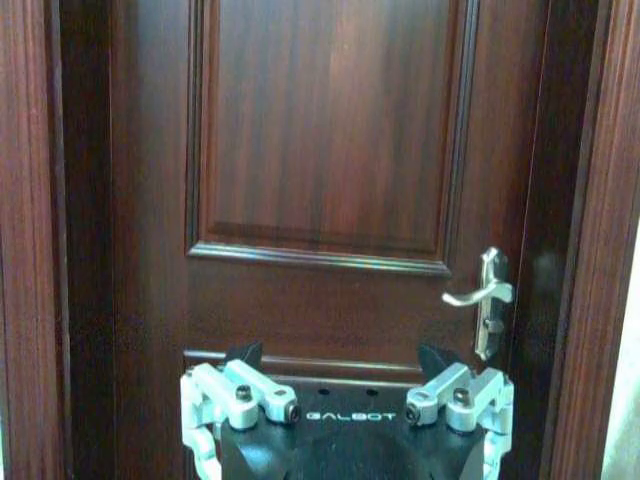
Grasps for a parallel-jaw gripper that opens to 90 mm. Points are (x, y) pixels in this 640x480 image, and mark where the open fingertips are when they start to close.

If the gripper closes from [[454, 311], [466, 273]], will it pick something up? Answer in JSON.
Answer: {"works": true}

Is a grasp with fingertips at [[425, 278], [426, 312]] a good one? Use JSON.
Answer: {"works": false, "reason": "slips"}

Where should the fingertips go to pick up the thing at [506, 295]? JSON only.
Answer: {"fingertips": [[460, 310], [474, 272]]}

